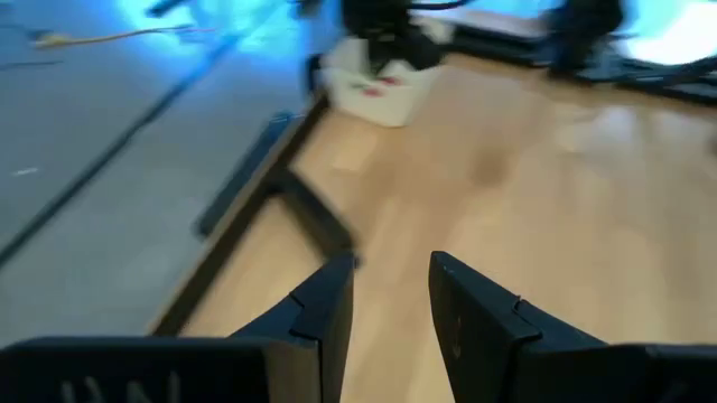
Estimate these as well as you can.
(1) whats closer to the camera the point at 422,49 or the point at 235,101
Solution: the point at 422,49
(2) Of the point at 631,119 and the point at 328,245, which has the smaller depth?
Solution: the point at 328,245
(3) The point at 459,325 or the point at 233,246, which one's closer?
Solution: the point at 459,325
(4) Give the depth of the point at 76,319 relative to the camera.
Solution: about 1250 mm
(5) What is the true 3D distance from the point at 631,119 to the point at 235,101?
Solution: about 1798 mm
(6) The point at 233,246 is how far from the point at 328,245?
Solution: about 126 mm
(7) What's the spatial distance between the point at 76,319 and the point at 459,325?
Solution: about 1594 mm
